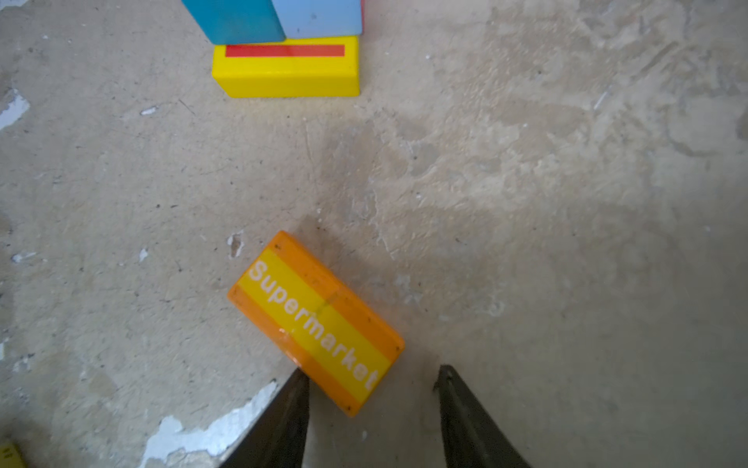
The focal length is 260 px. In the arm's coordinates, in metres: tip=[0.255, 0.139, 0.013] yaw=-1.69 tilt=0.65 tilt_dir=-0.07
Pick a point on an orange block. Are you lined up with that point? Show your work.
Orange block: pixel (320, 324)
Going straight down, the gripper lands at: (370, 382)
Error right in the image ≈ -0.016 m
Error up in the image ≈ 0.019 m
Image right, in the arm's axes = (cos(yaw), sin(yaw)) = (cos(-1.69), sin(-1.69)) = (-0.119, -0.993)
Image up, in the arm's axes = (-sin(yaw), cos(yaw)) = (0.993, -0.119)
Move = error right × image right + error up × image up = -0.016 × (-0.119, -0.993) + 0.019 × (0.993, -0.119) = (0.021, 0.014) m
New position = tip + move = (0.255, 0.139) + (0.021, 0.014) = (0.276, 0.153) m
Length of the move = √(0.021² + 0.014²) = 0.025 m
Lined up (within 0.02 m)? 0.025 ≥ 0.02, so no
